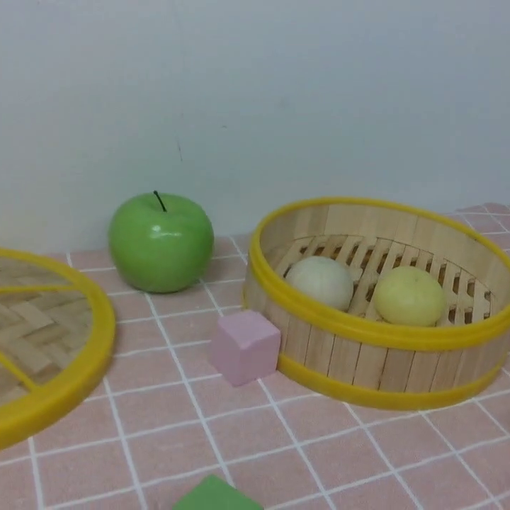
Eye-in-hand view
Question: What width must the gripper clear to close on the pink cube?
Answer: 0.052 m

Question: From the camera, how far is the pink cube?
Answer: 0.424 m

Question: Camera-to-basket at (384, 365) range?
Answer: 0.423 m

